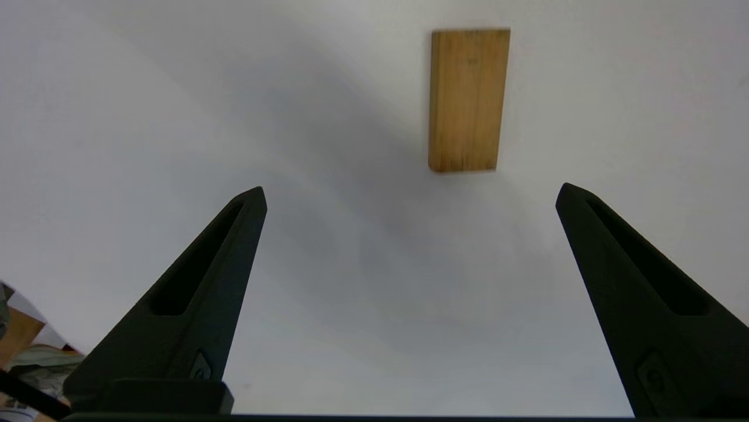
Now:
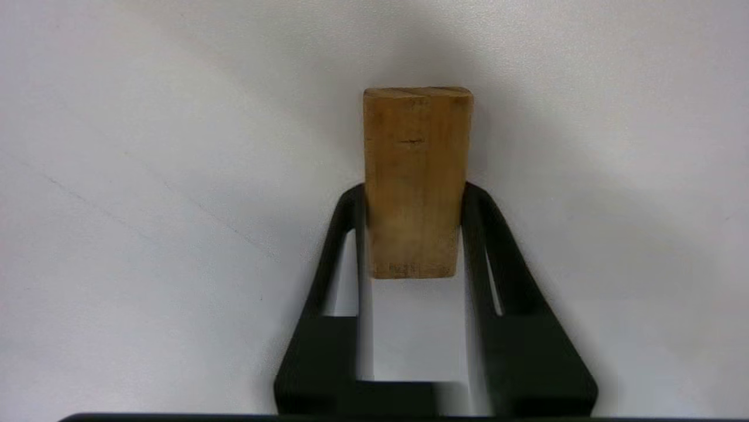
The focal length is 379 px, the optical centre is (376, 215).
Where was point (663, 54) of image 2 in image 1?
[612, 49]
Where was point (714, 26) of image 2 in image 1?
[644, 33]
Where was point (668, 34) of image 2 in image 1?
[615, 34]
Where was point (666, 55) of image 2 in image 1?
[614, 49]
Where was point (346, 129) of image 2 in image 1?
[383, 80]
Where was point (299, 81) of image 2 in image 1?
[352, 37]
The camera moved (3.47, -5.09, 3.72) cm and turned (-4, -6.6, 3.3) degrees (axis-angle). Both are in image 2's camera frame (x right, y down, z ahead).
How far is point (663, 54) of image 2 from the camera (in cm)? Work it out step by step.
Match in image 1: (612, 49)
Lens distortion: small
With the camera's turn undone = (612, 49) rotated by (4, 6.6, -3.3) degrees = (676, -16)
Parallax in y = -16 − 54 = -70 px
Pixels from centre = -16 − 215 = -231 px
Depth = (focal length × move down − pixels from centre × move ahead) ÷ parallax = (379 × (-5.09) − (-231) × 3.72) ÷ (-70) = (-1929.11 − (-859.32)) ÷ (-70) = -1069.79 ÷ (-70) = 15.3 cm
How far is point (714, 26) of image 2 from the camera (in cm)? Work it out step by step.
Match in image 1: (644, 33)
Lens distortion: small
With the camera's turn undone = (644, 33) rotated by (4, 6.6, -3.3) degrees = (715, -40)
Parallax in y = -40 − 26 = -66 px
Pixels from centre = -40 − 215 = -255 px
Depth = (focal length × move down − pixels from centre × move ahead) ÷ parallax = (379 × (-5.09) − (-255) × 3.72) ÷ (-66) = (-1929.11 − (-948.6)) ÷ (-66) = -980.51 ÷ (-66) = 14.9 cm
